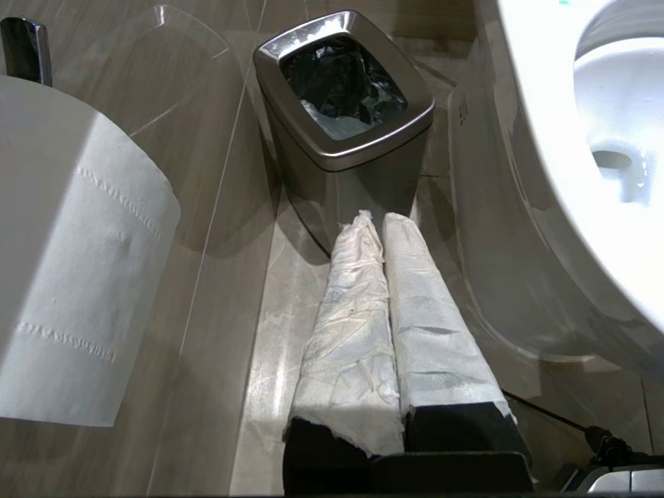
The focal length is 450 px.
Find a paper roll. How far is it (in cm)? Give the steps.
Position in the image: (14, 251)
Opposite edges: (11, 418), (47, 84)
Span in pixels = sqrt((47 - 11)^2 + (418 - 84)^2) = 336 px
True span: about 10.1 cm
Distance = focal length * true span / span in pixels = 450 * 10.1 / 336 = 13.5 cm
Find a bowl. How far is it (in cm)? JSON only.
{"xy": [543, 138], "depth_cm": 37.1}
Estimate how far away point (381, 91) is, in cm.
61.2
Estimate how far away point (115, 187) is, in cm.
15.7
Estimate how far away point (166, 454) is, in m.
0.42
